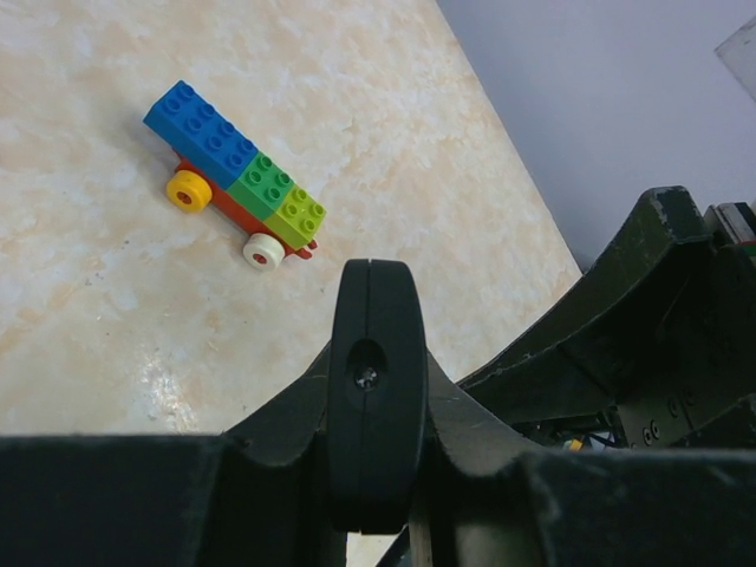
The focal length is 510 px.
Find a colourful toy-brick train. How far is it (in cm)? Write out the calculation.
Position in the image: (227, 176)
Opposite edges: (148, 114), (307, 258)
Size in pixels = sqrt((307 - 148)**2 + (258 - 114)**2) = 215 px
Physical size ~ 14.0 cm
Distance from the camera = focal length * physical size / size in pixels = 510 * 14.0 / 215 = 33.2 cm
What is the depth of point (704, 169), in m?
0.639
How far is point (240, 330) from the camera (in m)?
0.348
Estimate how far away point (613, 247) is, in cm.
14.8
